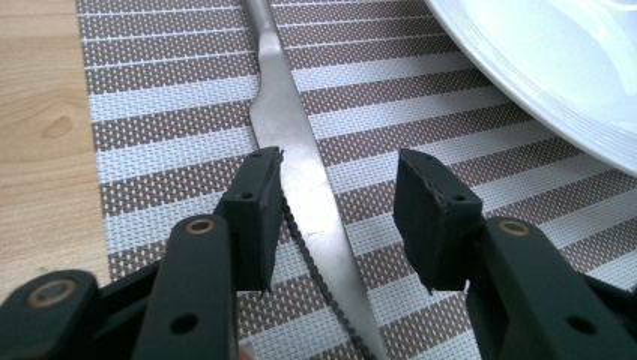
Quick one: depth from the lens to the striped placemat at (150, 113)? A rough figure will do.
11 cm.
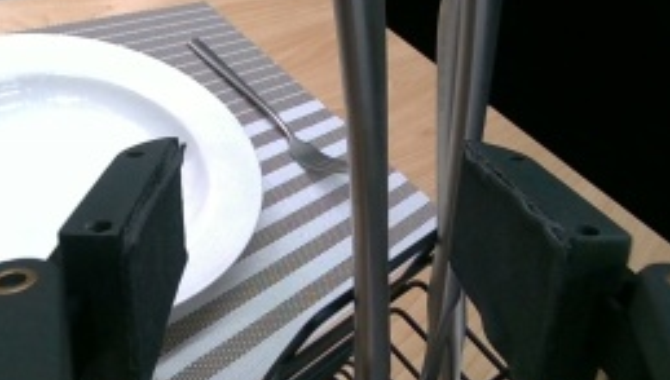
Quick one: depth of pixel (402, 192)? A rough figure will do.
42 cm.
